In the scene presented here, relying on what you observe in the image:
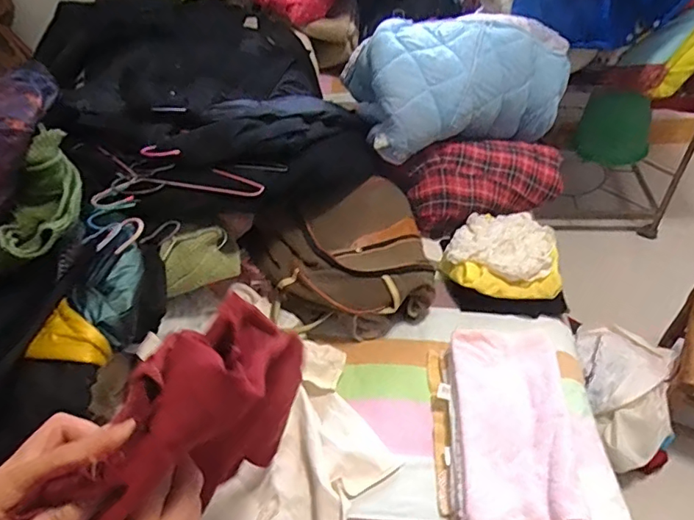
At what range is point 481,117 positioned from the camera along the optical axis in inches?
60.02

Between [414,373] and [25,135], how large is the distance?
2.915 feet

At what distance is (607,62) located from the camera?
2.31 m

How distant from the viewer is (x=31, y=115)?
3.531ft

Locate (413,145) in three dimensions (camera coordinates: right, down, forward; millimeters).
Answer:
(186, -319, 1409)

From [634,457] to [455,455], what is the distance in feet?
2.62

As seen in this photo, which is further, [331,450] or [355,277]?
[355,277]

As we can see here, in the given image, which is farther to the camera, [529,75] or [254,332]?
[529,75]

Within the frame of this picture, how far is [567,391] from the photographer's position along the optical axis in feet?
3.19

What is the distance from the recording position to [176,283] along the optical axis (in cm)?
97.4

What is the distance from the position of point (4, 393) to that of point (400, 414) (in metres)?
0.65

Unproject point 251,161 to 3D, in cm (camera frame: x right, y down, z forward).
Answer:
(-21.2, -21.8, 111.5)

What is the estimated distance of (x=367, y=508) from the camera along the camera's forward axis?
808 millimetres

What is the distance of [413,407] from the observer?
0.97 metres

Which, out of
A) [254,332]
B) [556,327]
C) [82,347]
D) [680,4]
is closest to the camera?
[254,332]

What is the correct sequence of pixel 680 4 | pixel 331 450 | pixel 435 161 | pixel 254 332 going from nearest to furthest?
pixel 254 332
pixel 331 450
pixel 435 161
pixel 680 4

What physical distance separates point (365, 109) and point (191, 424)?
1.63 m

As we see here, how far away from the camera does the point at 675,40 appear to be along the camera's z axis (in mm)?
2218

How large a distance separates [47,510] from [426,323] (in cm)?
95.0

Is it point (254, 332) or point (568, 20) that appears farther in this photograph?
point (568, 20)

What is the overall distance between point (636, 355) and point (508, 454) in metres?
0.95

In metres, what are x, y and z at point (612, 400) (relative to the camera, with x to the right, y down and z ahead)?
(0.740, 0.393, 1.410)

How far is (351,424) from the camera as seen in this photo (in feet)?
3.02
